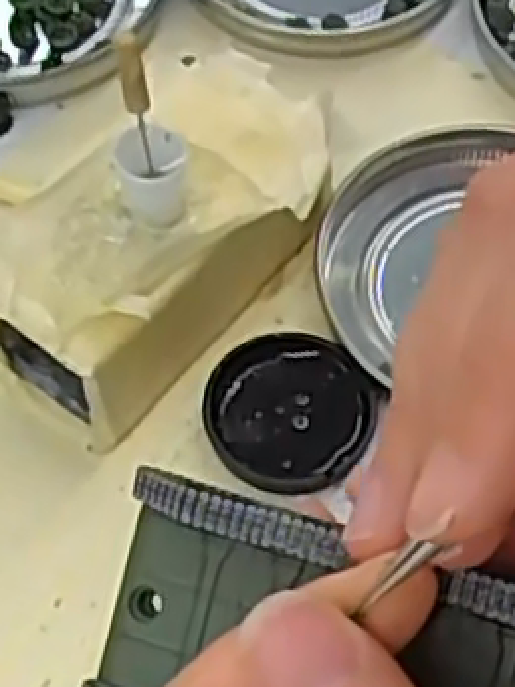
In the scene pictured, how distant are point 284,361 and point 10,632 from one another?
0.081 m

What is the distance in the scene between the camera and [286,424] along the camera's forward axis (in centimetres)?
25.5

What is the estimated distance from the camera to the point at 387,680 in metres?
0.158

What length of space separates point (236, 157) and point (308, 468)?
0.218 ft

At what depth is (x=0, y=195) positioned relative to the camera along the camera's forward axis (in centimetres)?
28.9

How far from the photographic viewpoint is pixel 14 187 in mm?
289

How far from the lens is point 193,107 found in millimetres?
261

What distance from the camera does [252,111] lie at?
0.855 feet

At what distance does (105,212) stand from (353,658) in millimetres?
118

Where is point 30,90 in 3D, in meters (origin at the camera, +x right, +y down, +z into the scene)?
(-0.054, -0.061, 0.303)

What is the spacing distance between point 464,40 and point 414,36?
0.013 m

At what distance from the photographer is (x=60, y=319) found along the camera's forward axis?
0.755 feet

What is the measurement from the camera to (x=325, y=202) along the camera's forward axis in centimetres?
27.7

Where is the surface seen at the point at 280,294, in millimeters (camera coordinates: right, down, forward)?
(5, -11, 276)

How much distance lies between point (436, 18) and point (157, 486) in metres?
0.172

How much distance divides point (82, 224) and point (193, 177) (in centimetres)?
2.5

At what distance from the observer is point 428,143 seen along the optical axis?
0.947ft

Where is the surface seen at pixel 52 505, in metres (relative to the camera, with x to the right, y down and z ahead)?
(-0.042, 0.034, 0.249)
